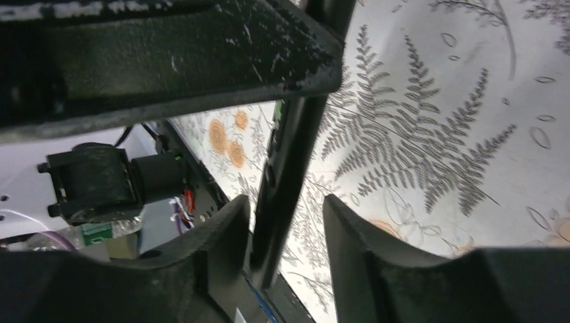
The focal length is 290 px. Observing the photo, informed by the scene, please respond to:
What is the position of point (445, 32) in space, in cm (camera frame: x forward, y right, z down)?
(14.1, 7.7, -6.5)

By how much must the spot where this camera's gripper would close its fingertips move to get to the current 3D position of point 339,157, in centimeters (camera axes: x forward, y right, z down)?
(5.6, 3.7, -2.3)

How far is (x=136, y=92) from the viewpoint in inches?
2.59

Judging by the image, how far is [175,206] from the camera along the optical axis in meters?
0.48

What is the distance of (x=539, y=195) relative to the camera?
12.5cm

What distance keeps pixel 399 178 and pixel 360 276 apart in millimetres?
110

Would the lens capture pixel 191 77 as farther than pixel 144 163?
No

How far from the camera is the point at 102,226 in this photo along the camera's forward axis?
62.5 cm

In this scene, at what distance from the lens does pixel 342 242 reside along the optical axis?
0.10 m

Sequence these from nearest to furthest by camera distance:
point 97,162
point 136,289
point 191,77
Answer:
point 136,289 < point 191,77 < point 97,162

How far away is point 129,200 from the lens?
328mm

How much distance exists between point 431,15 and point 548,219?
10.8cm

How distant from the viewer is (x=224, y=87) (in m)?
0.07

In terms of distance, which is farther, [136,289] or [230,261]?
[230,261]

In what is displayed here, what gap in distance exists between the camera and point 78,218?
0.998ft

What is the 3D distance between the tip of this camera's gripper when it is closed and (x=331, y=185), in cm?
7.4

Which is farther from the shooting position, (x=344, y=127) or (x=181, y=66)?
(x=344, y=127)

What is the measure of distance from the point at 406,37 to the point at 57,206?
0.34 m

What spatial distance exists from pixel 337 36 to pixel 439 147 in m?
0.10

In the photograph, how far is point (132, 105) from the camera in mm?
64

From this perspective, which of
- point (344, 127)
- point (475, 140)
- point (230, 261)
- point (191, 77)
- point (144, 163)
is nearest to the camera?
point (191, 77)

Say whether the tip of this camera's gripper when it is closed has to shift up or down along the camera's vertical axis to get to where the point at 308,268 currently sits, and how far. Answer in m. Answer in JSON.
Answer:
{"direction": "down", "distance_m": 0.072}

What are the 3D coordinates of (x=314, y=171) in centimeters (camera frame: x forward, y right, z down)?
(22.6, 2.1, 0.6)

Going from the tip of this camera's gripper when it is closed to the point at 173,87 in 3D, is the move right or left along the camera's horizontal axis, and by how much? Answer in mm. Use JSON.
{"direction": "left", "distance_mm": 26}

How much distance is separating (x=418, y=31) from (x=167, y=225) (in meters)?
0.52

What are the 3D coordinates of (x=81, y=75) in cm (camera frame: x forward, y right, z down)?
(6.3, -4.5, -2.0)

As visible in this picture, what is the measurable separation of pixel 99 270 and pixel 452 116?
0.514 ft
